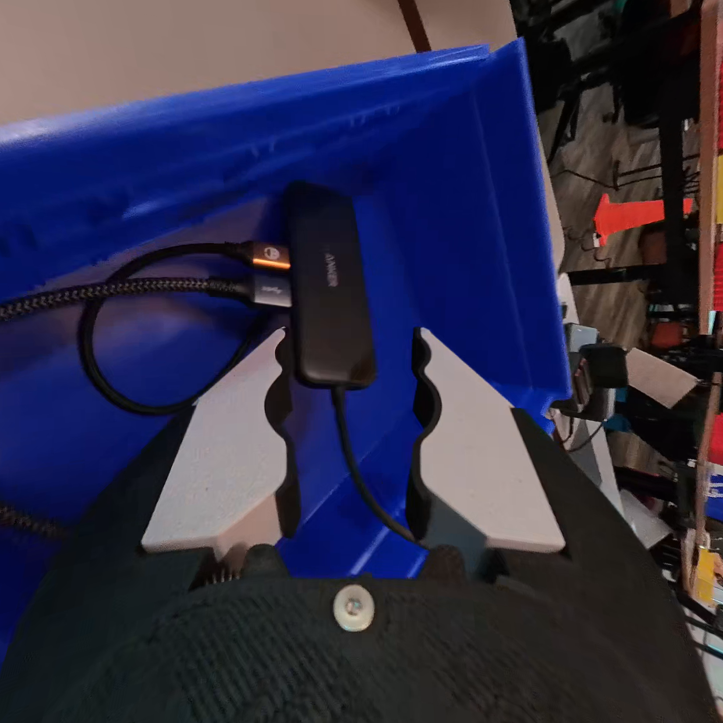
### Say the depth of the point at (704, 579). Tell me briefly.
Approximately 137.2 inches.

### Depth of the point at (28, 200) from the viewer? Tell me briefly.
It's roughly 2.9 inches from the lens.

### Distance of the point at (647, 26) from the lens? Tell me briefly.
Roughly 46.8 inches from the viewpoint.

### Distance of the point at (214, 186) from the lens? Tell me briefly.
Maybe 5.1 inches.

